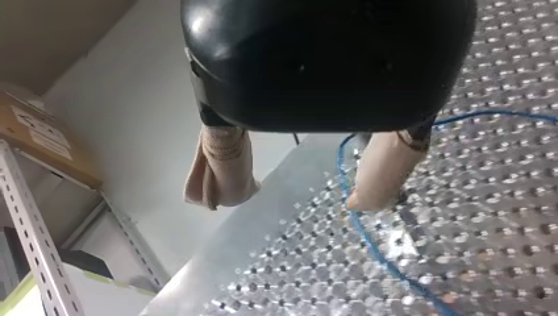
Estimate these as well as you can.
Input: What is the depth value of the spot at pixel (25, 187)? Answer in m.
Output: 1.04 m
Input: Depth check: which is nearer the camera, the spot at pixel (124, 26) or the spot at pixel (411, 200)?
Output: the spot at pixel (411, 200)
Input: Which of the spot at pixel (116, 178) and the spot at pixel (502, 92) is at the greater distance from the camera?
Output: the spot at pixel (116, 178)
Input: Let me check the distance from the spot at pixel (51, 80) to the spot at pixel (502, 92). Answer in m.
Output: 2.39 m
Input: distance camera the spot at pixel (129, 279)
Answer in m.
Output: 1.32 m
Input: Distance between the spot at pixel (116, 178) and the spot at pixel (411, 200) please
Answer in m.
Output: 1.47 m
